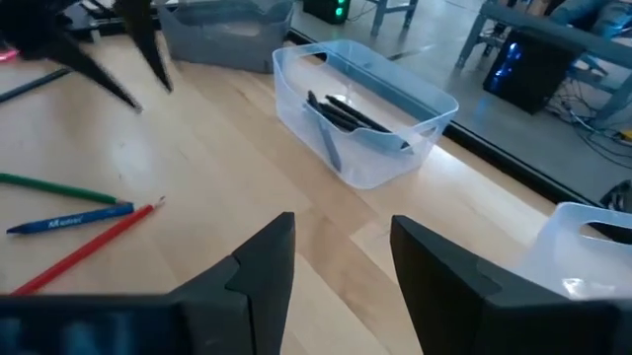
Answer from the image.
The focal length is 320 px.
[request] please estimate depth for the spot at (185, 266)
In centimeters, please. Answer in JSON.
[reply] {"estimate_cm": 25.5}
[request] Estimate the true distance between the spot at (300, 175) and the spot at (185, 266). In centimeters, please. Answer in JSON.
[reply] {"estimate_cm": 15.0}
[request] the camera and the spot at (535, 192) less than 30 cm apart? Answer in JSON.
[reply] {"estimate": false}
